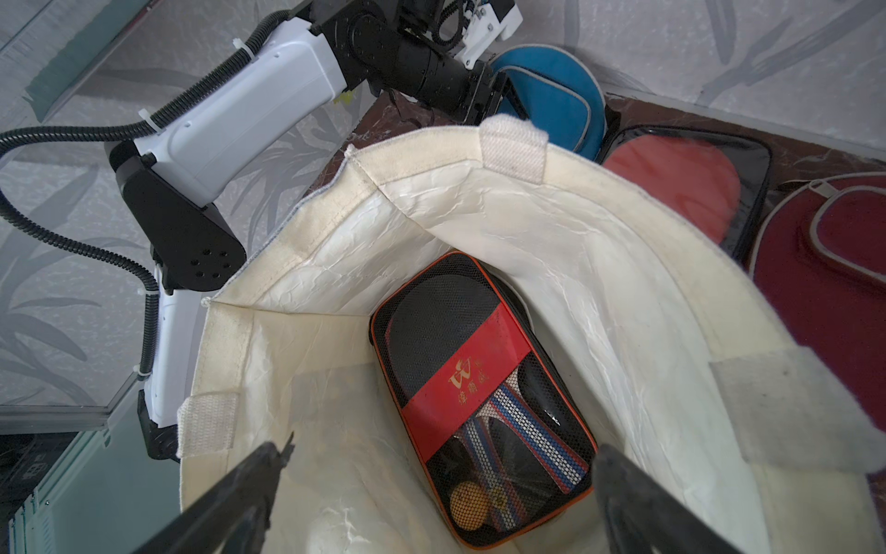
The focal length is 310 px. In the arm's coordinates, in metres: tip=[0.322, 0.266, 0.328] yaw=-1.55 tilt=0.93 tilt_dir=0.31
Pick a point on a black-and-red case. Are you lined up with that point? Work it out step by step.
Black-and-red case: pixel (503, 439)
Spot straight below the gripper: (524, 435)
Error right in the image: about -0.022 m
Error up in the image: about -0.004 m
Image right, in the arm's axes = (cos(yaw), sin(yaw)) = (cos(-1.55), sin(-1.55)) = (0.021, -1.000)
Image up, in the arm's axes = (-sin(yaw), cos(yaw)) = (1.000, 0.021)
Move = error right * image right + error up * image up = -0.022 * (0.021, -1.000) + (-0.004) * (1.000, 0.021) = (-0.004, 0.022) m
Target = tip + move = (0.322, 0.266) + (-0.004, 0.022) = (0.318, 0.288) m
Distance to move = sqrt((-0.004)^2 + 0.022^2) = 0.022 m
Lined up (within 0.02 m)? 0.022 >= 0.02, so no
